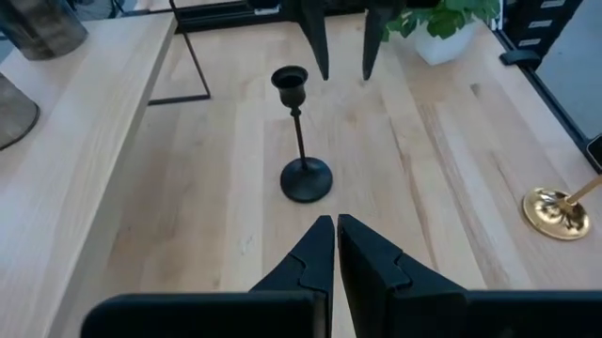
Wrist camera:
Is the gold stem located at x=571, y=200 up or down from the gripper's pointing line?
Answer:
down
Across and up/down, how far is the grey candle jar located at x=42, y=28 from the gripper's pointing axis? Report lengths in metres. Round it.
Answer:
0.30 left, then 0.09 up
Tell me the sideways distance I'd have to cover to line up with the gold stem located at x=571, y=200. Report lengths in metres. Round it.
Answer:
0.29 right
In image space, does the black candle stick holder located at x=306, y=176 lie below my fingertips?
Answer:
No
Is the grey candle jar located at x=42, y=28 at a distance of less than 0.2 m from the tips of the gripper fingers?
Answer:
No
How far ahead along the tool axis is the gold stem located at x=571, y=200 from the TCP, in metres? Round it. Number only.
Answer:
0.21
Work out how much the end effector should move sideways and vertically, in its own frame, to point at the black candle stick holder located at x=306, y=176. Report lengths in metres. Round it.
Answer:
0.01 left, then 0.08 down
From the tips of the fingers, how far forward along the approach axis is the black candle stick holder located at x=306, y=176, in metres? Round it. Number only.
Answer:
0.27
